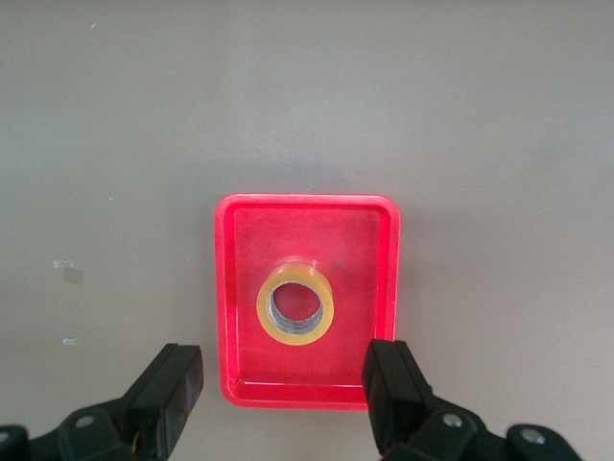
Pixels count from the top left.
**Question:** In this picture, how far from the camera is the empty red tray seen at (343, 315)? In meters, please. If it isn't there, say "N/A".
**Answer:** N/A

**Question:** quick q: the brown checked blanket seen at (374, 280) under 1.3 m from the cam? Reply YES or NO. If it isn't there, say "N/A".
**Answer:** N/A

